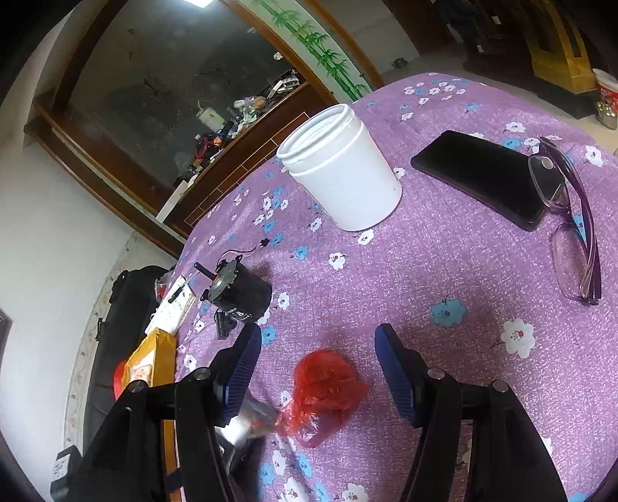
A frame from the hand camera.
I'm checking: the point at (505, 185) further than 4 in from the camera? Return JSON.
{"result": true}

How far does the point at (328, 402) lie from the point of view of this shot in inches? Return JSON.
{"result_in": 5.3}

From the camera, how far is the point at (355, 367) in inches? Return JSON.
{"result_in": 6.2}

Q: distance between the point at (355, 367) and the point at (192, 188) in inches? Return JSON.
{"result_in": 51.3}

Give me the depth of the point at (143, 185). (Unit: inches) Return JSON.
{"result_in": 46.9}

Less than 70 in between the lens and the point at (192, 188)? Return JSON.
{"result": true}

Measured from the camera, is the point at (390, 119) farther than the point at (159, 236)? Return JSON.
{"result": false}

